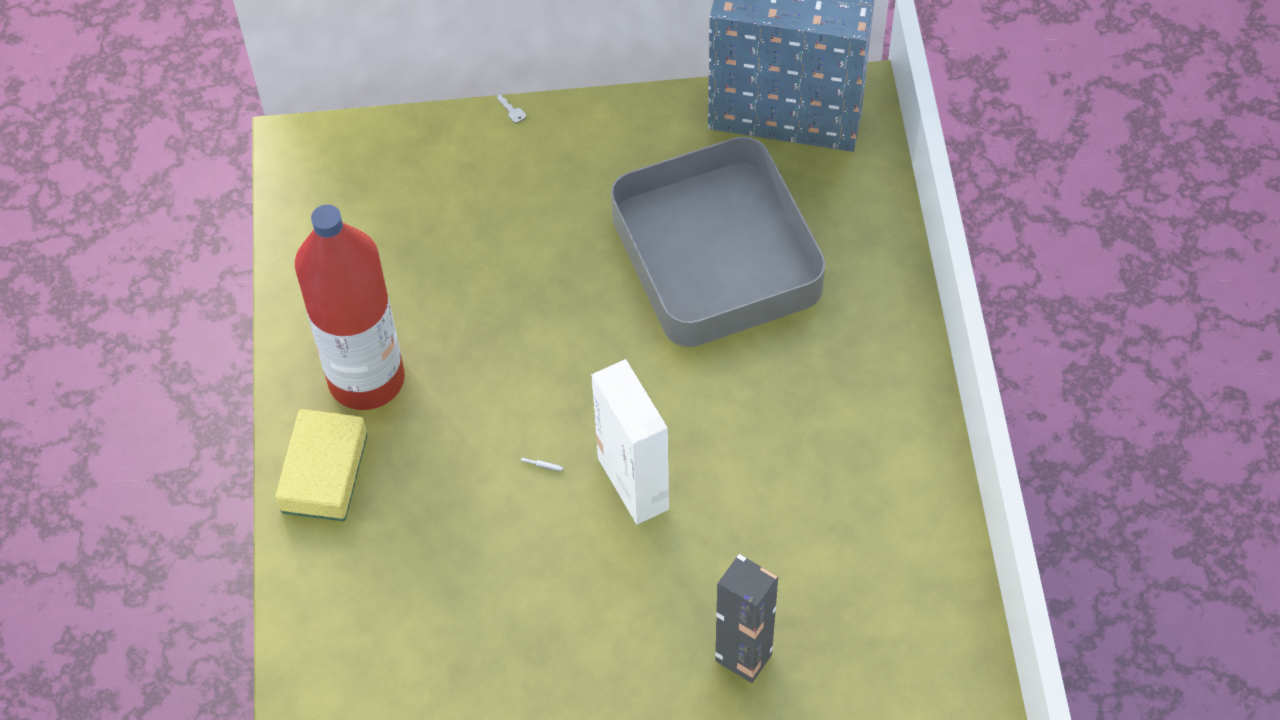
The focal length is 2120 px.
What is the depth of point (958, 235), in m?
2.36
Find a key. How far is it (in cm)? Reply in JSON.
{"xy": [512, 112], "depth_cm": 258.6}
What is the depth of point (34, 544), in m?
3.17
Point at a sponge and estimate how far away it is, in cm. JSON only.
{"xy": [321, 465], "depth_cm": 229.4}
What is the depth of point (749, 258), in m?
2.47
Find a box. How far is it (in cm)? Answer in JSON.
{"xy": [789, 69], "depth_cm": 244.4}
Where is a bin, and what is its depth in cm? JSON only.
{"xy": [717, 241], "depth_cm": 248.0}
